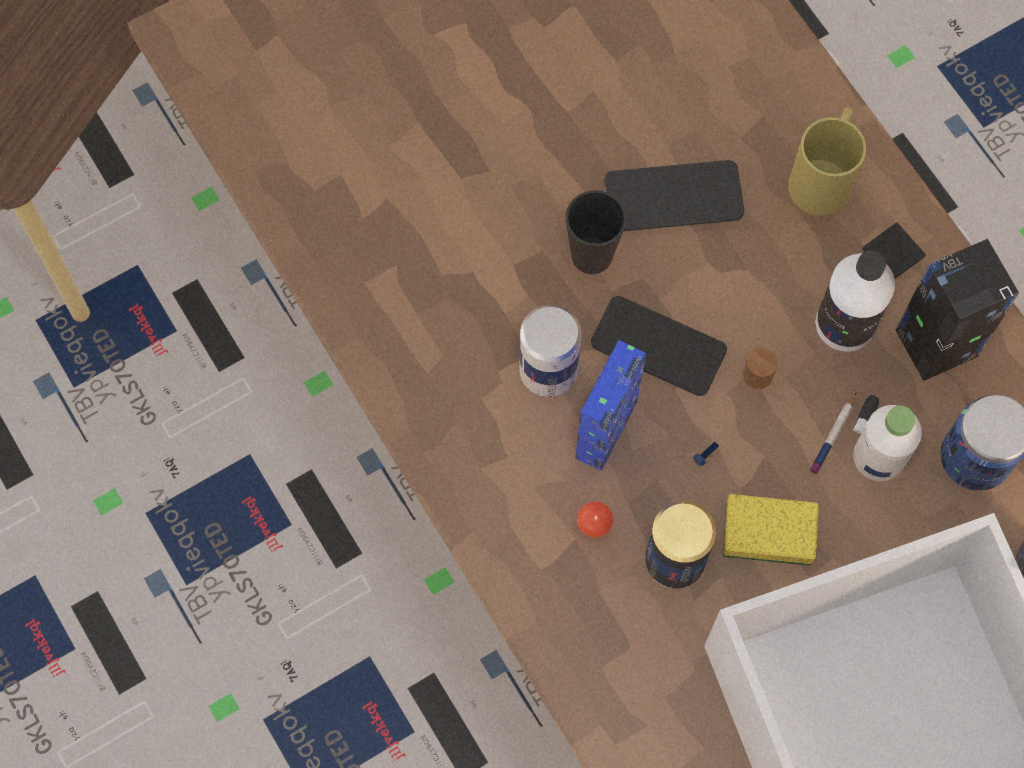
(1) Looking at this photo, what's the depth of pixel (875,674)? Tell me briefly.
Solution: That's 2.18 m.
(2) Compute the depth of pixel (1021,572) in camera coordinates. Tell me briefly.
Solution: About 2.09 m.
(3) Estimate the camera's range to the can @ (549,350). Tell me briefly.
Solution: 2.18 m, roughly.
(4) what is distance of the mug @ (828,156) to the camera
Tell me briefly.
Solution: I'd estimate 2.37 m.
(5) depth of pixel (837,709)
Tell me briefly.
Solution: 2.17 m from the camera.
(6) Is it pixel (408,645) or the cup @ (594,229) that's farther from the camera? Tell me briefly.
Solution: Pixel (408,645) is more distant.
